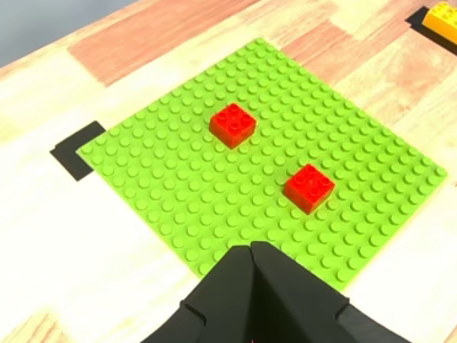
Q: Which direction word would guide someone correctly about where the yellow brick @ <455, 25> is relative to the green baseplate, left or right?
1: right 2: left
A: 1: right
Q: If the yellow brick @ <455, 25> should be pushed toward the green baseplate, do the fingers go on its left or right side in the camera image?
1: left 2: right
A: 2: right
